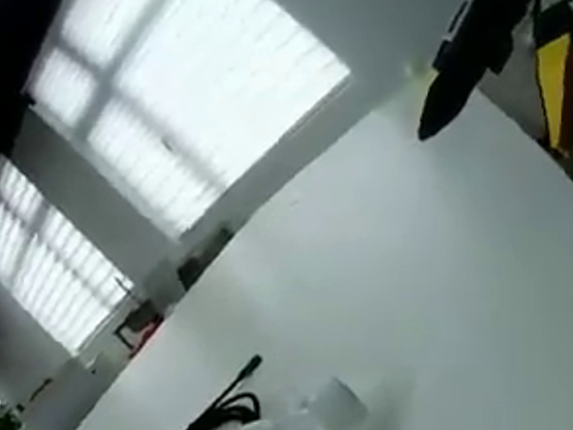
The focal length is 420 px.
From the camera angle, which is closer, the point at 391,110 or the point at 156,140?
the point at 391,110

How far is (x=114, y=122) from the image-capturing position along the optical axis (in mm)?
2725

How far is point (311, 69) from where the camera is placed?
7.057 ft

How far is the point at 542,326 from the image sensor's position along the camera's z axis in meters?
0.17

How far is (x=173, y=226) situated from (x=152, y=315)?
26.36 inches

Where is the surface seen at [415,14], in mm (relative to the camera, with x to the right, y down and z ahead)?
(662, -1010, 1832)

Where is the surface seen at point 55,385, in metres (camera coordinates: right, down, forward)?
(-1.303, 0.938, 1.953)

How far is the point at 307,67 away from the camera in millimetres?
2152

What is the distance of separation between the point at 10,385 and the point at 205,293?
5761 millimetres

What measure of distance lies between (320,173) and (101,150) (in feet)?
7.25

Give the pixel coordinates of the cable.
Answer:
(210, 427)

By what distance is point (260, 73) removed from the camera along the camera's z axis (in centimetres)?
225.3

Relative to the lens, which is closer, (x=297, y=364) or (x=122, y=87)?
(x=297, y=364)

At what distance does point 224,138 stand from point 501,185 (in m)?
2.31

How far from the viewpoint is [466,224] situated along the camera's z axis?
1.030ft

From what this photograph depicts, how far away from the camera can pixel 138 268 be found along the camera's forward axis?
3.28 metres

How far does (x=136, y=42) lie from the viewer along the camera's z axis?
2.38 m

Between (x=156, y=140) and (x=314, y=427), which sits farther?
(x=156, y=140)
